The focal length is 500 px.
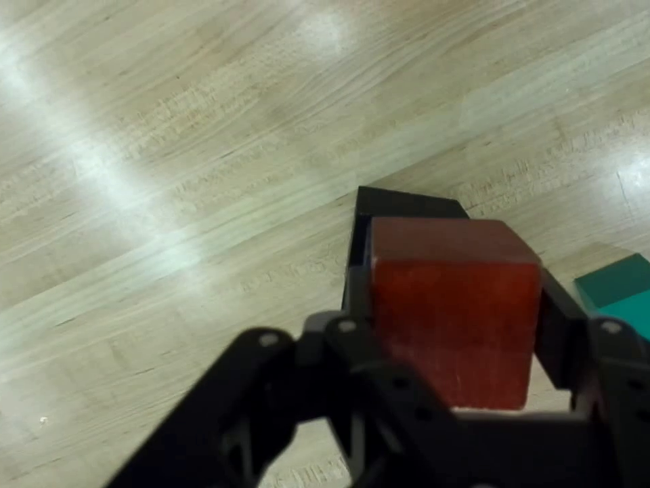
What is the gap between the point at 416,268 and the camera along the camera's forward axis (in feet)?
0.466

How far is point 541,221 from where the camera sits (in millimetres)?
319

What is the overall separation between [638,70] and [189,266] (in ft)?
1.034

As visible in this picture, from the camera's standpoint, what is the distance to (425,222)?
181mm

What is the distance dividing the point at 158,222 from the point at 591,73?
29.5 cm

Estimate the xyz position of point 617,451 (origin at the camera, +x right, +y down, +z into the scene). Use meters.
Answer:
(0.045, 0.032, 0.073)

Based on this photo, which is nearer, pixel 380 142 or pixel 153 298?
pixel 380 142

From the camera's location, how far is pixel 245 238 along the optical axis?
347 mm

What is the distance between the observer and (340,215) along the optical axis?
1.094 ft

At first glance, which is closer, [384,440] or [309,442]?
[384,440]

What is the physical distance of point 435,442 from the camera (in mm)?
77

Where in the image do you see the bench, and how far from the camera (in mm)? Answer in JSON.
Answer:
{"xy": [196, 135], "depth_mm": 328}

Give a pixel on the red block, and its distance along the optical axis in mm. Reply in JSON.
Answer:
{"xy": [455, 318], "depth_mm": 145}

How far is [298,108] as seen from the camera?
0.315 meters

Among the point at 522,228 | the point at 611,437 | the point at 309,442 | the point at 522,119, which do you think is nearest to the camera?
the point at 611,437

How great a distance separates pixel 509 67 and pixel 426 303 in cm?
21.0

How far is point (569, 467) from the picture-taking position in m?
0.080

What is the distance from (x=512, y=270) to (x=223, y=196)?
0.237m

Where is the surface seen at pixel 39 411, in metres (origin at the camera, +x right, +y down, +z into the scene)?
(-0.227, 0.134, 0.414)
